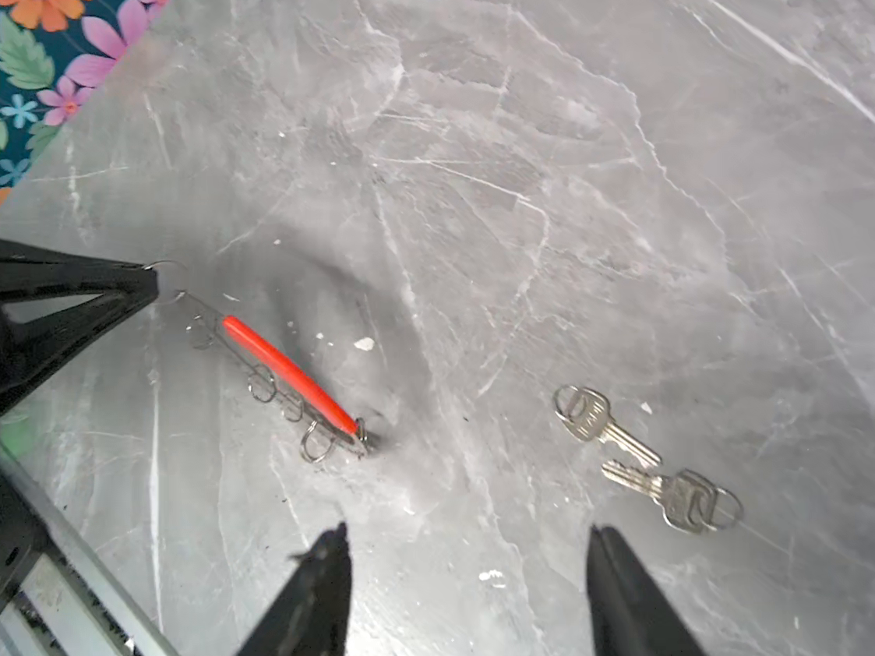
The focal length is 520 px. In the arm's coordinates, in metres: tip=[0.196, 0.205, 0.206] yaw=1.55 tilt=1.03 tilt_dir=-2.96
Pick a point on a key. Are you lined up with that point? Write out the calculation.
Key: pixel (582, 411)
Going straight down, the gripper lands at: (589, 569)
Gap right in the image ≈ 0.006 m
Gap up in the image ≈ 0.070 m
Image right, in the arm's axes = (cos(yaw), sin(yaw)) = (cos(1.55), sin(1.55)) = (0.021, 1.000)
Image up, in the arm's axes = (-sin(yaw), cos(yaw)) = (-1.000, 0.021)
Move = gap right × image right + gap up × image up = 0.006 × (0.021, 1.000) + 0.070 × (-1.000, 0.021) = (-0.070, 0.007) m
New position = tip + move = (0.196, 0.205) + (-0.070, 0.007) = (0.126, 0.212) m
Length of the move = √((-0.070)² + 0.007²) = 0.070 m
Lined up (within 0.02 m)? 0.070 ≥ 0.02, so no
